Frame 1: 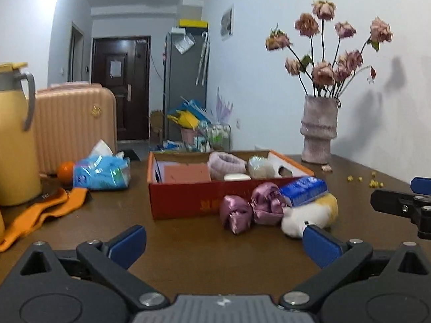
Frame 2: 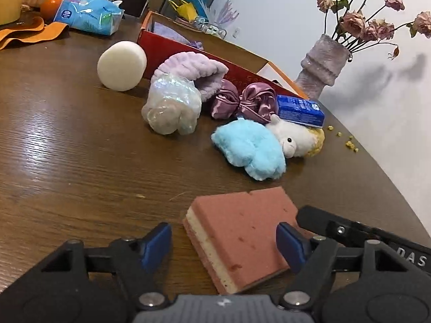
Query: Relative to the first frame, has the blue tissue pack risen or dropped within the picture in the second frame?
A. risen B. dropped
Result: A
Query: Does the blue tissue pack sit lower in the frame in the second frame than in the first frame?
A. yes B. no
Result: B
